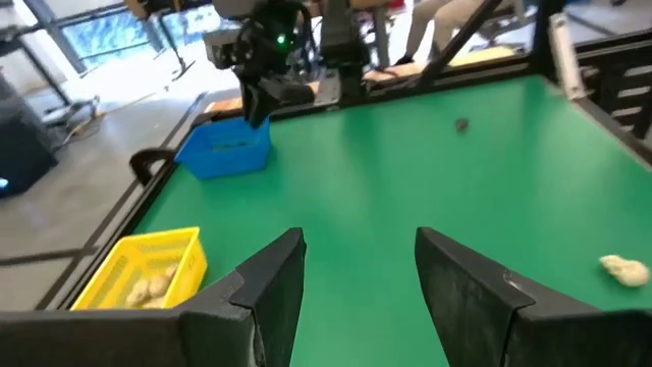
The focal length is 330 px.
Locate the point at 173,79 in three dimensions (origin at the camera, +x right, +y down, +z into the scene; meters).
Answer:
(-1.791, -1.236, 3.776)

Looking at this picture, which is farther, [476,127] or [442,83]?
[442,83]

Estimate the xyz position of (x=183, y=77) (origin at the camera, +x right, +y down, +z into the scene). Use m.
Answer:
(-1.707, -1.273, 3.854)

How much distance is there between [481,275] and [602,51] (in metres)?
0.744

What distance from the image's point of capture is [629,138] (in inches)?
17.02

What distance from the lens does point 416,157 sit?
50.9 cm

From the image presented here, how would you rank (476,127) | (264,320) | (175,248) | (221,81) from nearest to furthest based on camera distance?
(264,320) < (175,248) < (476,127) < (221,81)

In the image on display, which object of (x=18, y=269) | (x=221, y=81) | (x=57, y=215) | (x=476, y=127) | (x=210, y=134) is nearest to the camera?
(x=476, y=127)

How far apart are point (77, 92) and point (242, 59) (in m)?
4.572

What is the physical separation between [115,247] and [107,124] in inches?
139.11

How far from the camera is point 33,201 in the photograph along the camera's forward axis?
2378mm

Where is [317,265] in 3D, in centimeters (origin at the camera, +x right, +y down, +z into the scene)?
(-1.4, 9.4, 39.3)

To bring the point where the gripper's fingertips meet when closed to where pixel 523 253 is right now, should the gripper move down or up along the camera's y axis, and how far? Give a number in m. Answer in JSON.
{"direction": "down", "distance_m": 0.051}

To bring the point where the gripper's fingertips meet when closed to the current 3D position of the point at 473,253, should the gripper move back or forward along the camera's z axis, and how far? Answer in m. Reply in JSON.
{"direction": "back", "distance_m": 0.025}

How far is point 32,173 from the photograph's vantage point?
101.95 inches

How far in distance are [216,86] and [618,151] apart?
349.1 centimetres

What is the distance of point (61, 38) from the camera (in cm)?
378.9

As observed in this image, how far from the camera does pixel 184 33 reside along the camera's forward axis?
384.4 centimetres

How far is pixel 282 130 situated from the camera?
0.673 m

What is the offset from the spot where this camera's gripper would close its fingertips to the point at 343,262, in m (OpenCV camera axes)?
(0.007, 0.070, 0.277)

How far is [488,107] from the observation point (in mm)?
571

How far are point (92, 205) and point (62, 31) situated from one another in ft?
9.796

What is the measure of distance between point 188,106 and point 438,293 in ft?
11.292

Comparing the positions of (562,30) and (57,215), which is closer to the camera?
(562,30)

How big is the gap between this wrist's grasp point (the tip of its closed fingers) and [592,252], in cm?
33.5

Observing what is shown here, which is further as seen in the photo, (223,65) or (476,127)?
(476,127)

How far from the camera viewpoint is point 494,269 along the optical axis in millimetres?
74
